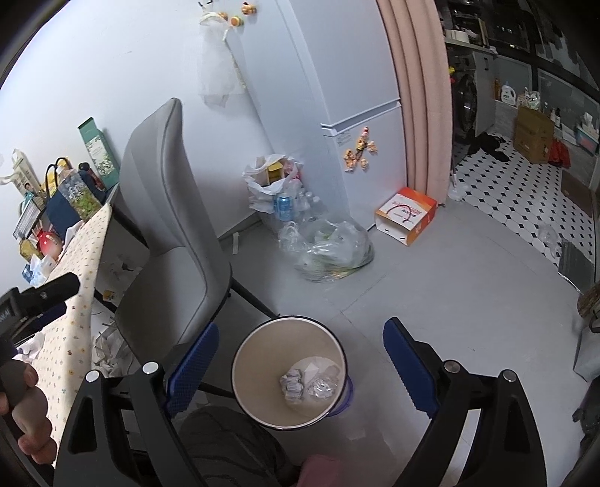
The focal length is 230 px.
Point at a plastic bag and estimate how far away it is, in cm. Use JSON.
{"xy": [326, 247], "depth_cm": 88.2}
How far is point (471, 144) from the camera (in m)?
1.357
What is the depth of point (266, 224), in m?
1.303
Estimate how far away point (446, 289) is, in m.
0.805
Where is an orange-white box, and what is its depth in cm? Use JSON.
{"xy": [409, 212], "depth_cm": 97.9}
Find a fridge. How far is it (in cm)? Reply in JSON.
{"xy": [315, 63], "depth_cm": 51.2}
